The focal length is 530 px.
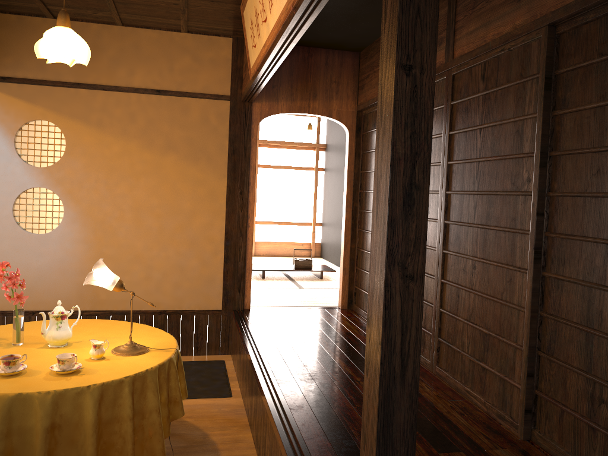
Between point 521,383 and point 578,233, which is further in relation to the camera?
point 521,383

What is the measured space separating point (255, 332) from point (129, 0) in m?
2.82

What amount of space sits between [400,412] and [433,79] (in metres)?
0.81

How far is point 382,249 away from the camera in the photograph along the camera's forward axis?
50.5 inches

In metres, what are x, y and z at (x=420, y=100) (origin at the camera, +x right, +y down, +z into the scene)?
(0.28, -0.27, 1.26)

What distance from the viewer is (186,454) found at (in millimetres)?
3155

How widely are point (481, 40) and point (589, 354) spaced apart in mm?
1801

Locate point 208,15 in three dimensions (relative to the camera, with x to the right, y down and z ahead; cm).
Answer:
(-80, -165, 441)

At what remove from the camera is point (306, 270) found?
7129 mm

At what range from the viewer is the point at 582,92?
7.68 ft

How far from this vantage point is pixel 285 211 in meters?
13.8

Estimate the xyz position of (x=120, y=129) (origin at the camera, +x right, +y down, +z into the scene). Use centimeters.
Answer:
(-168, -76, 480)

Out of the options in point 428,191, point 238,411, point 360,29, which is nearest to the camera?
point 428,191

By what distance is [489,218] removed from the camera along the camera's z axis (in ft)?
9.66

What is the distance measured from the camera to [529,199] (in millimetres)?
2604

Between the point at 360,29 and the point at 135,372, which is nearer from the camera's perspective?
the point at 135,372

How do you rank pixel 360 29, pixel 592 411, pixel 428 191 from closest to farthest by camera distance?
pixel 428 191
pixel 592 411
pixel 360 29

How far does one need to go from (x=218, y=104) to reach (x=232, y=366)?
243 cm

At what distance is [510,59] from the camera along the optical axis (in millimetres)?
2806

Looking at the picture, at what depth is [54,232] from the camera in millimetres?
4720

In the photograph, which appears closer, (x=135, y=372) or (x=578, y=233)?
(x=578, y=233)

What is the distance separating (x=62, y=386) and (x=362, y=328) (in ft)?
9.09

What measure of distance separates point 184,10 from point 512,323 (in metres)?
3.38
